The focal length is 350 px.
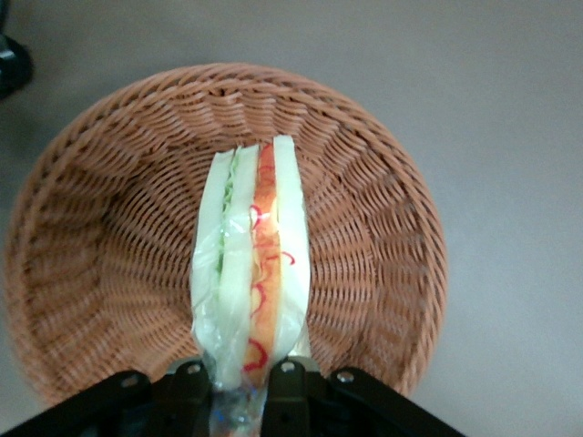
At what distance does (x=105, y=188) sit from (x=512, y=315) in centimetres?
35.1

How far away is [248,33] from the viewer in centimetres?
26.8

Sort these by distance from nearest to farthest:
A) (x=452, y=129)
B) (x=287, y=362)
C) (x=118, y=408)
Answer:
(x=118, y=408)
(x=287, y=362)
(x=452, y=129)

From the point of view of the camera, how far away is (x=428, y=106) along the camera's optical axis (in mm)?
282

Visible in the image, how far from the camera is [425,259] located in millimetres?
244

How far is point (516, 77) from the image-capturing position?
0.930 feet

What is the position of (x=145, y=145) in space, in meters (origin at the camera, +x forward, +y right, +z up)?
(0.248, -0.105, 0.055)

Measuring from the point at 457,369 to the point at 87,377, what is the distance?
0.302 meters

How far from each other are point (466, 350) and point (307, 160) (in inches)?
8.65

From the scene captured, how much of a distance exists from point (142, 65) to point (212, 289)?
0.215m

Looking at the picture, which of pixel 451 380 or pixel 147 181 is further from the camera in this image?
pixel 451 380

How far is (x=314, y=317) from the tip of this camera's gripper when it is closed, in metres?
0.127

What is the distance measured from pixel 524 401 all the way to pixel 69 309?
1.286 feet

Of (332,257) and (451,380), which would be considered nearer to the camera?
(332,257)

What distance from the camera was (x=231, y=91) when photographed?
0.226 metres

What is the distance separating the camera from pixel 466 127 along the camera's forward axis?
0.939ft

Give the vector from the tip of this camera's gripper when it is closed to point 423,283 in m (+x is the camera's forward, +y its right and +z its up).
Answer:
(0.087, 0.104, 0.009)

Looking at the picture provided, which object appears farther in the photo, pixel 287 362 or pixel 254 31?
pixel 254 31

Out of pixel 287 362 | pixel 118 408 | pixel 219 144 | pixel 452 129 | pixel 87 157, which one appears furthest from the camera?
pixel 452 129

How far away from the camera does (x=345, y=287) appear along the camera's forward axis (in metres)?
0.284

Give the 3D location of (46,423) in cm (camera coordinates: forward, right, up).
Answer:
(9.1, -6.4, -5.2)

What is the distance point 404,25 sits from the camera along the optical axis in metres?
0.274

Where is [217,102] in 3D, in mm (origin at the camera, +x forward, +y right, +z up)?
(232, -51, 80)

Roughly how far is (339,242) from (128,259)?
6.43 inches

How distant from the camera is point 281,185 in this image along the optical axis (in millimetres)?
153

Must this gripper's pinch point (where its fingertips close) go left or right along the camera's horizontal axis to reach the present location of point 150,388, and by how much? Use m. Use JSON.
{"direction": "left", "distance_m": 0.033}

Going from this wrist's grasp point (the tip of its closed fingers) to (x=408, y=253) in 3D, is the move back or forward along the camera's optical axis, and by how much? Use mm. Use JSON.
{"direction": "forward", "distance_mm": 93}
